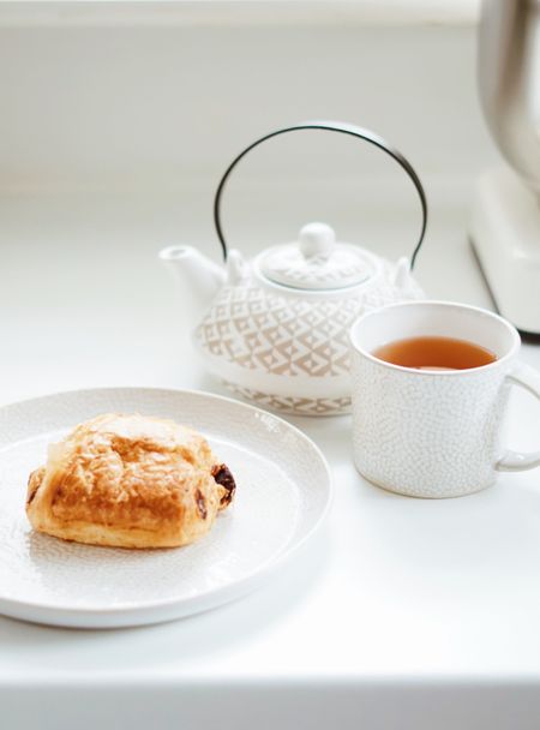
Prompt: Distance from the pain au chocolat pastry @ (x=130, y=485) to the amber tea in mug @ (x=435, y=353)?
Response: ~20.7 cm

Prompt: Can you estimate how far the white kettle @ (x=292, y=304) is from the metal teapot handle @ (x=331, y=129)?
Response: ~11.1 cm

Prompt: What's the range from the camera to the amber tea in mug @ (x=435, y=353)?
Response: ~97.9 cm

Prompt: Determine whether the metal teapot handle @ (x=331, y=129) is located at a distance greater than 200 cm from the camera.
Response: no

Prompt: how far away is the teapot lid @ (x=316, y=261) from the camera in this shot
Response: ~102.3 cm

